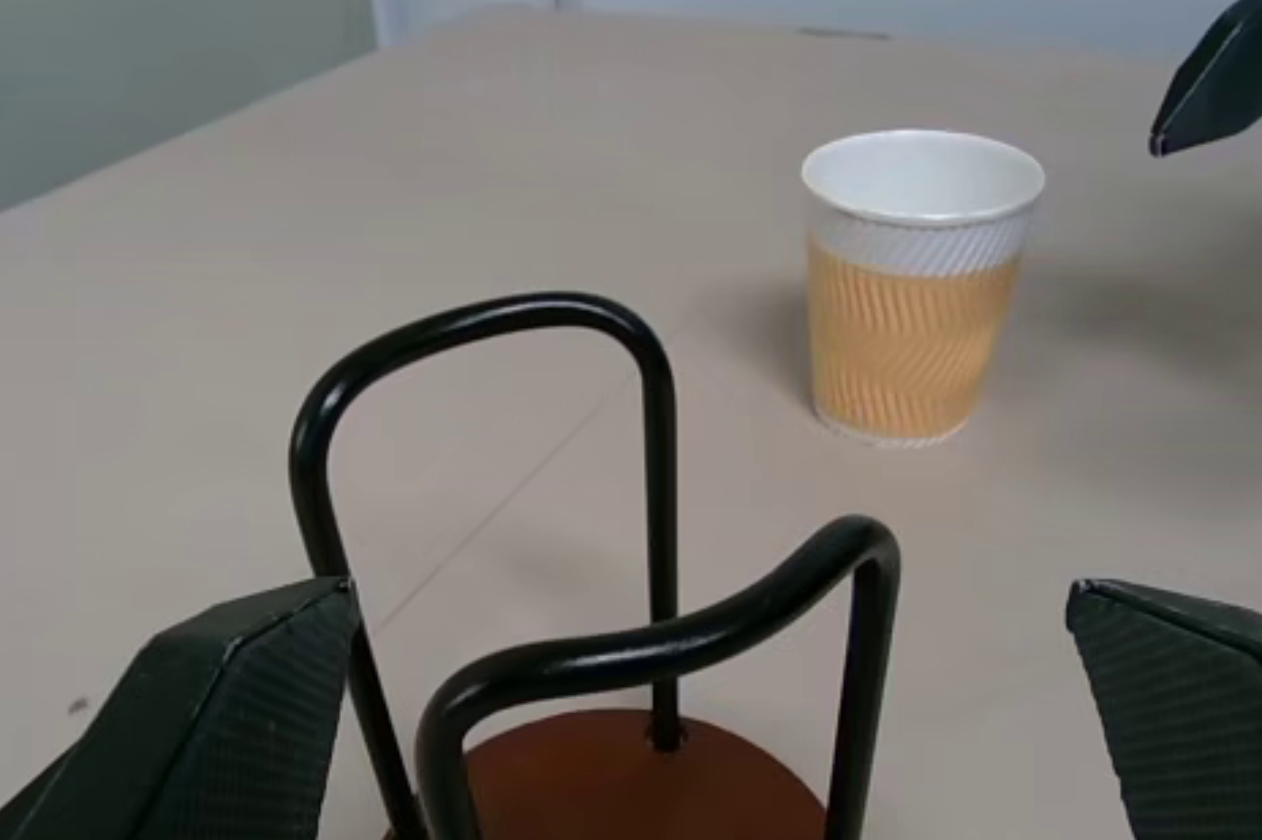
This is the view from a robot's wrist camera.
Q1. Please, the length of the cup @ 928,341, in centimetres?
A1. approx. 11.0 cm

Q2. How far should the jaws open to grab the cup @ 928,341, in centimetres?
A2. approx. 6.4 cm

